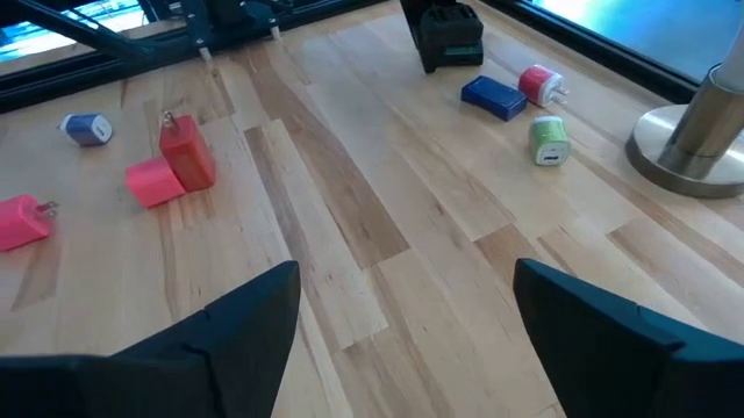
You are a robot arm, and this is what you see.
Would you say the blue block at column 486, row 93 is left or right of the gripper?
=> right
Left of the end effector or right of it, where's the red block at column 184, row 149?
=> left
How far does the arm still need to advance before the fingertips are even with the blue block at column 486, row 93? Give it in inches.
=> 12.5
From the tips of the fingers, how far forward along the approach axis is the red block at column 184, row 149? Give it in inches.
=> 9.1
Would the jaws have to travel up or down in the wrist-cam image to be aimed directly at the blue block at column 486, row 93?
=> up
